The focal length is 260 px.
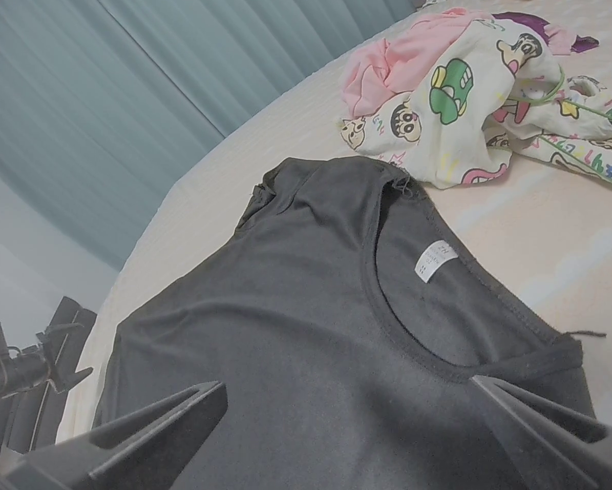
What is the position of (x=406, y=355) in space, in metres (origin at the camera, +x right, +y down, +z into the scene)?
(0.059, 0.066, 0.144)

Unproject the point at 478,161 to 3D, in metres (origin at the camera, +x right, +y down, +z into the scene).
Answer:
(0.125, -0.063, 0.165)

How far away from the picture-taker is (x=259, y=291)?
273 millimetres

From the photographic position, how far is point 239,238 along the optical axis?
0.370 m

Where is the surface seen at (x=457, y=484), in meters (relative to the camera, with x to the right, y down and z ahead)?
(0.067, 0.112, 0.083)

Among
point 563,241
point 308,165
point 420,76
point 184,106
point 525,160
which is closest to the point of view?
point 563,241

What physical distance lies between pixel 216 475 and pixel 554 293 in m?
0.273

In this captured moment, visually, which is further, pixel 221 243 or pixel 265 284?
pixel 221 243

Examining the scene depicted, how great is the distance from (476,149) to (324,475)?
23.6 centimetres

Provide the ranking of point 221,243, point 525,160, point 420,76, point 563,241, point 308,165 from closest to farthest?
point 563,241
point 525,160
point 420,76
point 308,165
point 221,243

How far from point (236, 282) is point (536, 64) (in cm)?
35.0

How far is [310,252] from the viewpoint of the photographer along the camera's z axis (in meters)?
0.259

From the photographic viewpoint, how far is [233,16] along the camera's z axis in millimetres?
1127

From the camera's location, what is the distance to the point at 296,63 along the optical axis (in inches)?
51.79

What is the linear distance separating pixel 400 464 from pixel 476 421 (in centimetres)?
4.6

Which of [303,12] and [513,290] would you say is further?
[303,12]

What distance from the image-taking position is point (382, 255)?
0.672 ft

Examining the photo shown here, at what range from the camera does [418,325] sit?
154 millimetres

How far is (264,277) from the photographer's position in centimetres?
28.5

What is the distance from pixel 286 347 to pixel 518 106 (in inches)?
10.43

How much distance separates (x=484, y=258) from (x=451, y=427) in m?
0.107

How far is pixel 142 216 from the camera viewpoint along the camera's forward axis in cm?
189.3

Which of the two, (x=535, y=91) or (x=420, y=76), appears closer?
(x=535, y=91)
